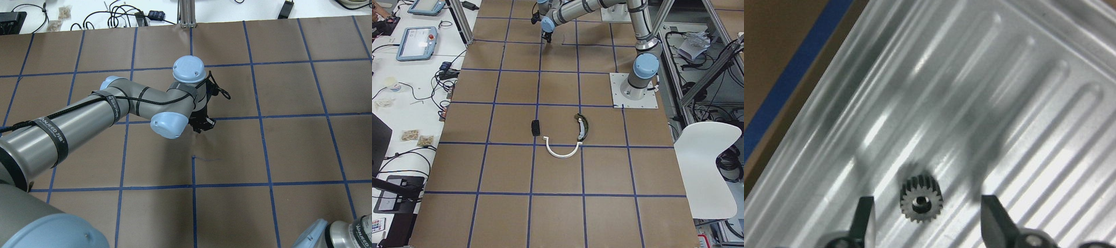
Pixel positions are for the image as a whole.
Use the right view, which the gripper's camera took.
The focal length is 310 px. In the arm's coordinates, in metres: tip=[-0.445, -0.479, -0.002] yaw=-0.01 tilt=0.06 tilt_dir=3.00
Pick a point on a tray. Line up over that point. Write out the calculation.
Tray: pixel (1010, 73)
Going straight down, the gripper lands at: (927, 212)
Offset right in the picture ≈ 0.040 m
Offset up in the picture ≈ 0.070 m
Picture right, in the arm's axes = (cos(yaw), sin(yaw)) = (cos(-0.01), sin(-0.01)) = (1.000, -0.010)
Picture up, in the arm's axes = (-sin(yaw), cos(yaw)) = (0.010, 1.000)
Move = offset right × picture right + offset up × picture up = 0.040 × (1.000, -0.010) + 0.070 × (0.010, 1.000) = (0.041, 0.070) m
Target = tip + move = (-0.445, -0.479) + (0.041, 0.070) = (-0.404, -0.409) m
Length of the move = √(0.041² + 0.070²) = 0.081 m
Lined up before moving (within 0.02 m)? 0.081 ≥ 0.02, so no
